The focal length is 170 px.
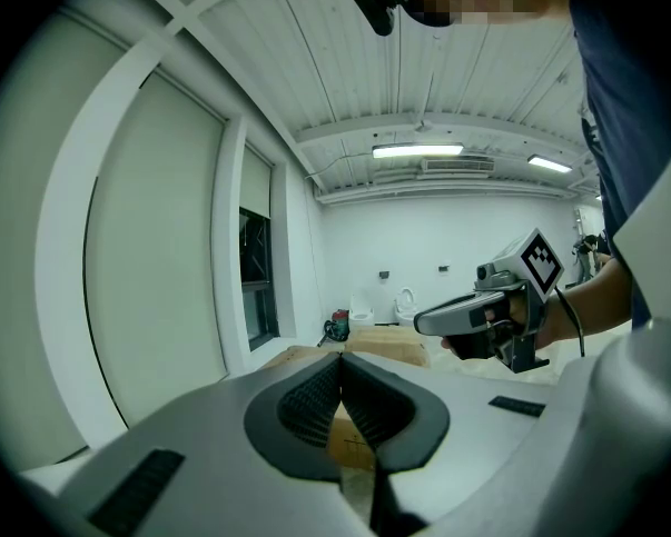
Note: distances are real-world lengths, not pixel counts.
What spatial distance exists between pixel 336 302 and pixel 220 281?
2.332 meters

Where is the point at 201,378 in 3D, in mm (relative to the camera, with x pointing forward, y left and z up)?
(796, 867, -712)

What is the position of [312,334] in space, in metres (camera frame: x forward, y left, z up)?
(2.215, 0.323, -0.909)

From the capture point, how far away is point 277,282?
1.826 meters

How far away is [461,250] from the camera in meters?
2.649

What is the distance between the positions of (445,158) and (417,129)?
1054 mm

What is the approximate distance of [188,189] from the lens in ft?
2.710

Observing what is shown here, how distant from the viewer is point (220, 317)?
3.322 ft

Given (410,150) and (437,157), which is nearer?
(410,150)

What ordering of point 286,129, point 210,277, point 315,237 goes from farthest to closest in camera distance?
point 315,237
point 286,129
point 210,277

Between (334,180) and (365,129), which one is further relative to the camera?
(334,180)

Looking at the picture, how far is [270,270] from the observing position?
183.7 cm

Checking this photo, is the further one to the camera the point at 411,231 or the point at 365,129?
the point at 411,231

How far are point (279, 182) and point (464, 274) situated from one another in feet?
10.888

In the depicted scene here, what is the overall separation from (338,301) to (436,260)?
195.5cm

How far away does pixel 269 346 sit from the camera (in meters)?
1.602

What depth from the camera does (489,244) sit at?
2504 millimetres

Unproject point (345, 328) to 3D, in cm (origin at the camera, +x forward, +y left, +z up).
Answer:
(267.9, -16.6, -99.6)

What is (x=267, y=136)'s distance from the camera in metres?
1.395

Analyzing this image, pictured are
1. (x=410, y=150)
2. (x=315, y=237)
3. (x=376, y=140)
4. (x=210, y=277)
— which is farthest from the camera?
(x=315, y=237)

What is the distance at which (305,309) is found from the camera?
208.6 cm

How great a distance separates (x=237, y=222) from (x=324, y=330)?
2199 millimetres

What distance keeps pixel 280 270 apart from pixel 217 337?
96.8 cm
